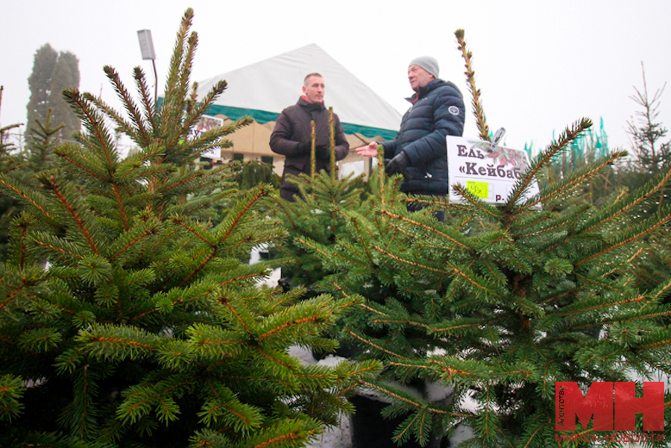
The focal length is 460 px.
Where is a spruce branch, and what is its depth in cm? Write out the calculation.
Location: (472, 87)
Edges: (458, 29), (487, 141)
Size in pixels = √((487 − 458)² + (141 − 29)²) = 116 px
Actual size ≈ 40.1 cm
Distance = focal length × actual size ÷ size in pixels = 460 × 40.1 ÷ 116 = 159.0 cm
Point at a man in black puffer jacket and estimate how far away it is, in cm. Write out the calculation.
Location: (423, 132)
Edges: (411, 193), (437, 62)
Size in pixels = √((437 − 411)² + (193 − 62)²) = 134 px
Actual size ≈ 86.9 cm
Distance = focal length × actual size ÷ size in pixels = 460 × 86.9 ÷ 134 = 298.3 cm
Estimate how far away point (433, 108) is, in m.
2.975
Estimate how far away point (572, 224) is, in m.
1.401
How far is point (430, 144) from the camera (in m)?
2.882
